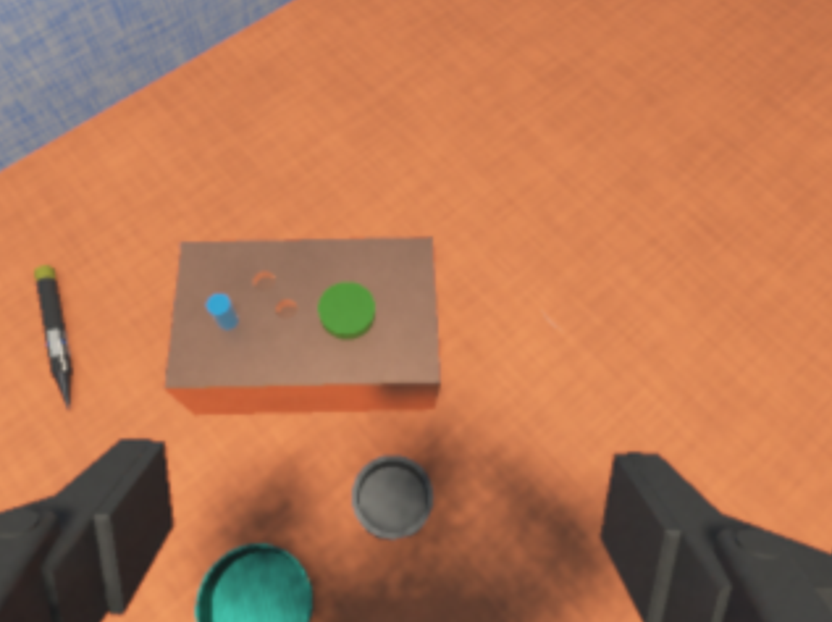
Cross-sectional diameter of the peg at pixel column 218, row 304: 0.4 in
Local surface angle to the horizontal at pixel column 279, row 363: 0 degrees
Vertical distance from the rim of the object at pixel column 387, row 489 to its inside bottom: 0.7 in
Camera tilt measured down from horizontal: 65 degrees
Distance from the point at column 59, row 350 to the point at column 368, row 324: 6.8 in
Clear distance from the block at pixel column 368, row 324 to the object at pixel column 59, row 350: 2.5 in
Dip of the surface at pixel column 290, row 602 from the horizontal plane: 0 degrees
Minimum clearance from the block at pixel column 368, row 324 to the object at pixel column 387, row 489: 1.1 in
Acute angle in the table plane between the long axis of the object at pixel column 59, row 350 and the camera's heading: 25 degrees
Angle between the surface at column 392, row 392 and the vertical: 2 degrees
